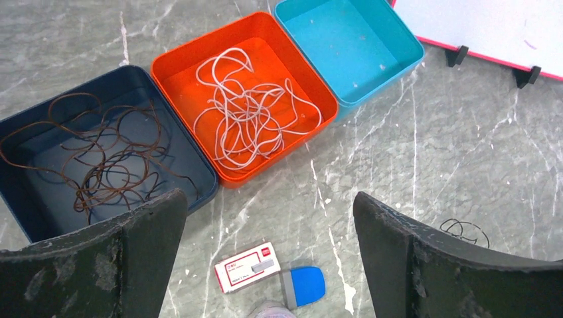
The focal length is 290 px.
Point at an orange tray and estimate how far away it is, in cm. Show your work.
Position in the image: (255, 33)
Edge pixels: (188, 128), (301, 55)
Span in the image = √((301 − 188)² + (128 − 55)²) = 135 px
Real span ≈ 18.6 cm
Distance from the camera = focal length × real span / span in the image = 290 × 18.6 / 135 = 40.0 cm
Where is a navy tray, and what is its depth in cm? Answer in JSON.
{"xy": [38, 195], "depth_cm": 32.9}
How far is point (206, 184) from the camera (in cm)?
37.3
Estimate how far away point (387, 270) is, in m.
0.101
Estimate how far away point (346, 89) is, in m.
0.457
